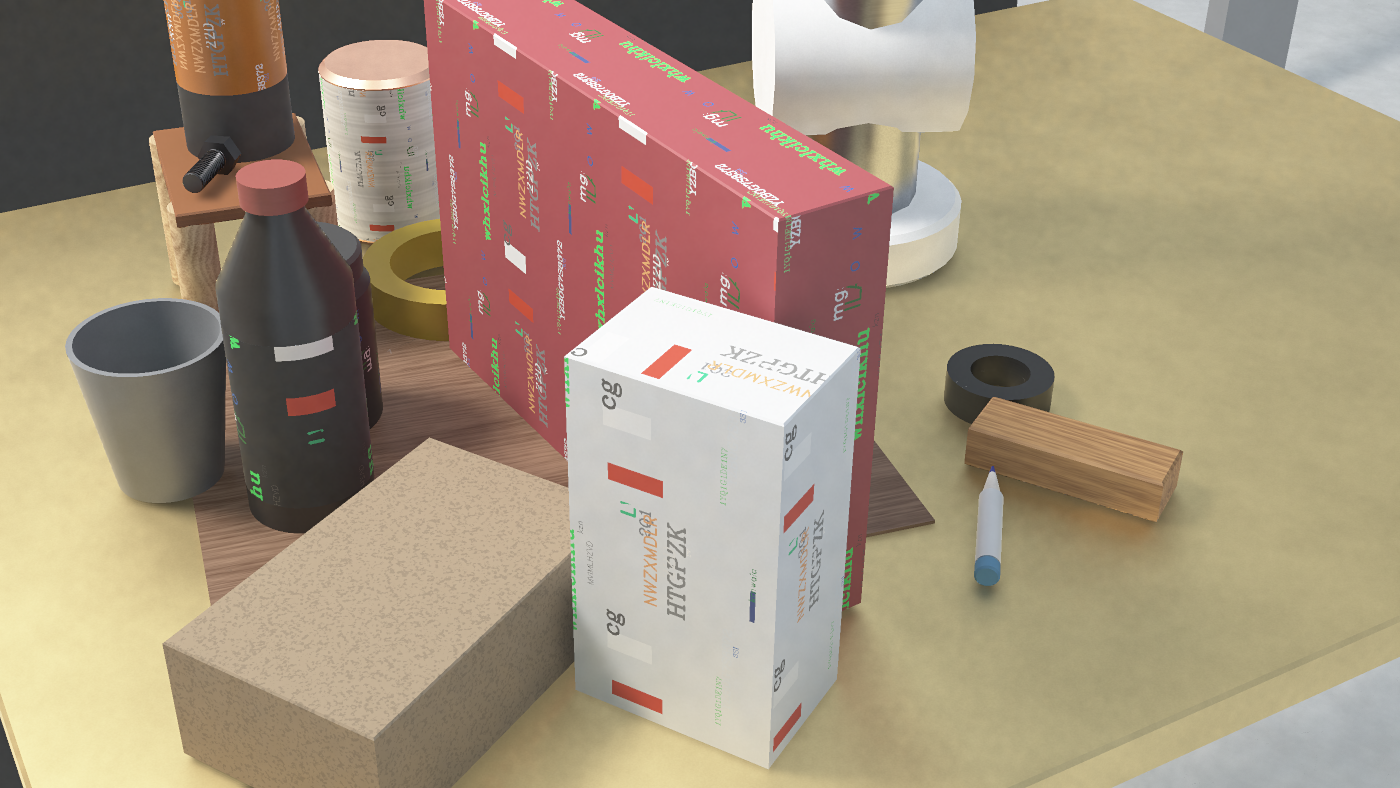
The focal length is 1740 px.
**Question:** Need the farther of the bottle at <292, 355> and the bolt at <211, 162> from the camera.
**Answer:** the bolt

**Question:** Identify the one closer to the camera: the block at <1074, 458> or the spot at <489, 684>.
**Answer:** the spot at <489, 684>

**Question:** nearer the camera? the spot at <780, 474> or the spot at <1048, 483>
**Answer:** the spot at <780, 474>

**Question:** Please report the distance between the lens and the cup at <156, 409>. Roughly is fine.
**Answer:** 815 mm

